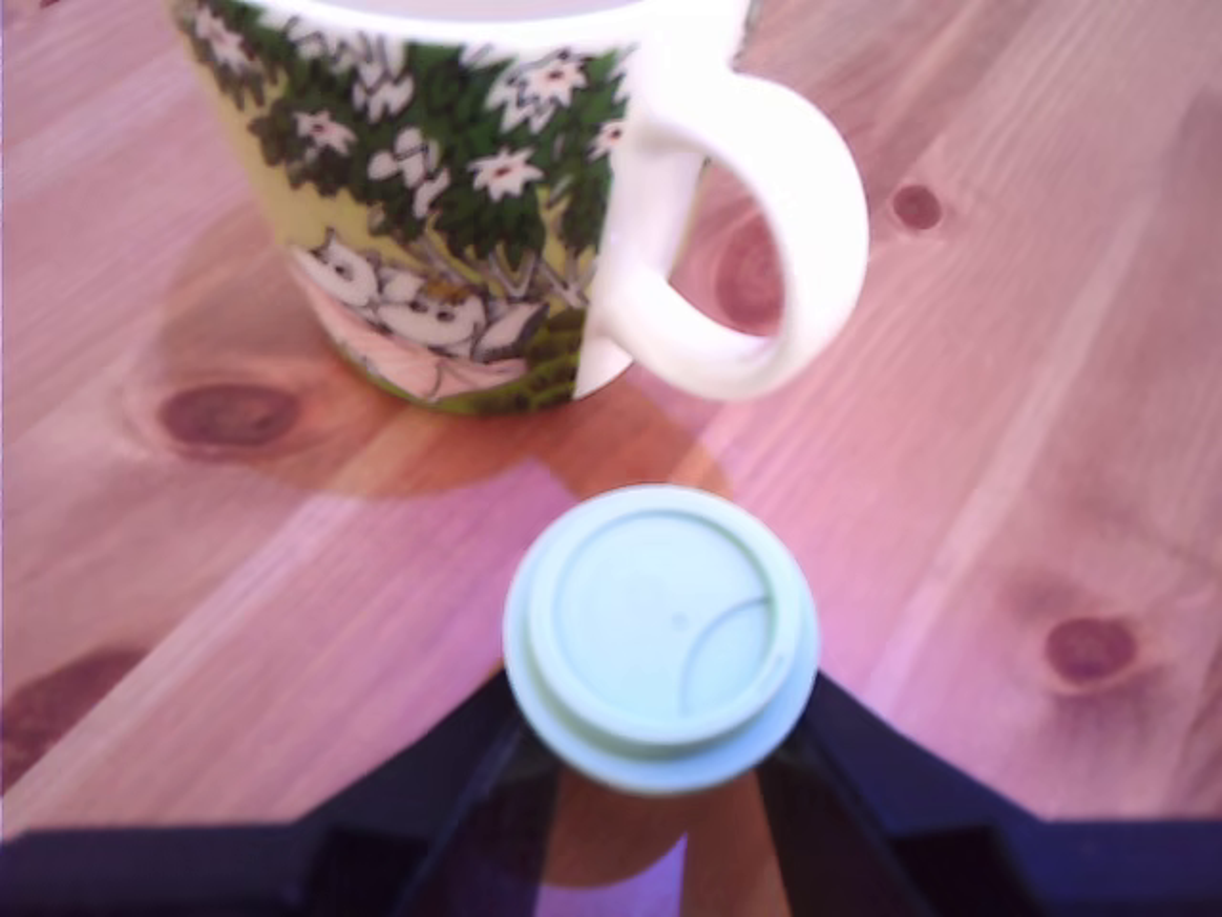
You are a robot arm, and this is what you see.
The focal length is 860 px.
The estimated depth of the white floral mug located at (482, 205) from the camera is 10.6 cm.
